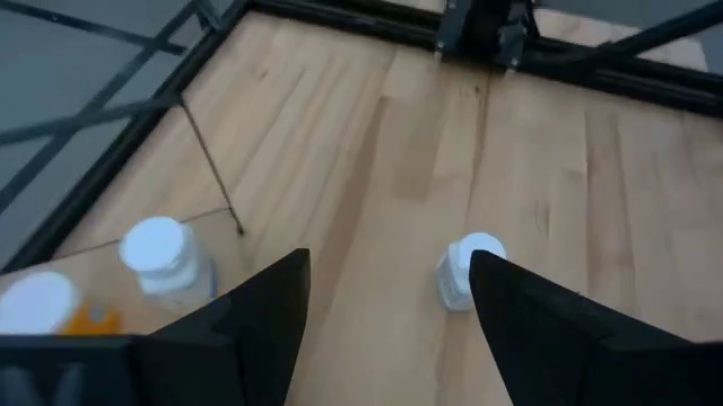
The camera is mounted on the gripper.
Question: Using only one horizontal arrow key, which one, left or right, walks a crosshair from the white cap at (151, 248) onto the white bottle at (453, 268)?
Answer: right

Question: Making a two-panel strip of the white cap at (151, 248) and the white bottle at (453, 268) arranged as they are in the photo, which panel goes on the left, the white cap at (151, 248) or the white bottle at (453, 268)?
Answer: the white cap

